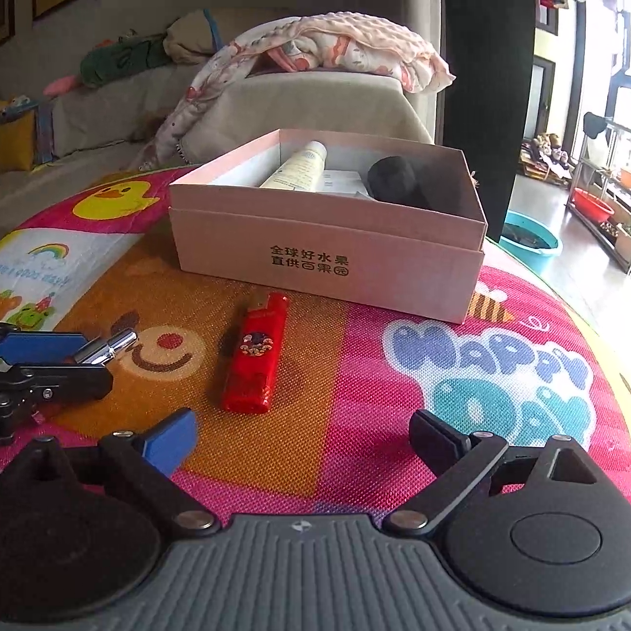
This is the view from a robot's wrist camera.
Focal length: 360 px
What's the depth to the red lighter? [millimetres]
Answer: Looks like 163 millimetres.
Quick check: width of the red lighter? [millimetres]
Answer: It's about 23 millimetres across.
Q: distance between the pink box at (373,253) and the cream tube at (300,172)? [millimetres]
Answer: Somewhere around 138 millimetres.
